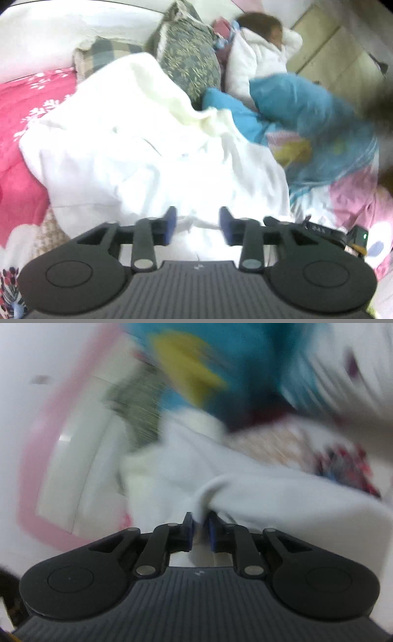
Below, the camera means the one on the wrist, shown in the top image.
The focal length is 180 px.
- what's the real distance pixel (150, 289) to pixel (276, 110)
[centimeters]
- That's roughly 52.6 centimeters.
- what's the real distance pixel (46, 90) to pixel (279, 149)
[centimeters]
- That's roughly 60.0 centimeters.
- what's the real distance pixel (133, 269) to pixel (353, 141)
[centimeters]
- That's roughly 57.7 centimeters.
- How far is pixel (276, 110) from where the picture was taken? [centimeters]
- Approximately 46.3 centimeters.
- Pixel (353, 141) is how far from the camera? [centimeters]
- Roughly 37.4 centimeters.
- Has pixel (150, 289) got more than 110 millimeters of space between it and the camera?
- No.
